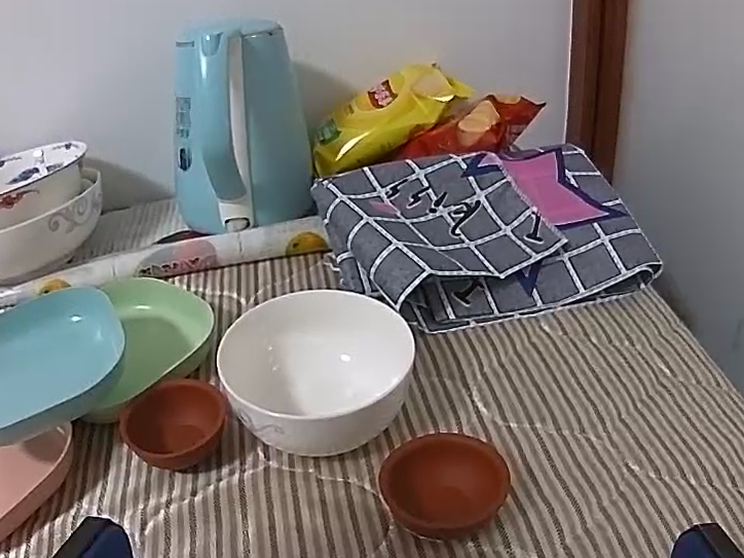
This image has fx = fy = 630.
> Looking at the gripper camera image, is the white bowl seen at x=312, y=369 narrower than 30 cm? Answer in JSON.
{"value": true}
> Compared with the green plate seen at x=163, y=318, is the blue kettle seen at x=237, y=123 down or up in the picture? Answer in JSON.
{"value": "up"}
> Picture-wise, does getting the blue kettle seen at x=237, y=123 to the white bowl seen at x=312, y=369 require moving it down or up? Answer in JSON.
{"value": "down"}
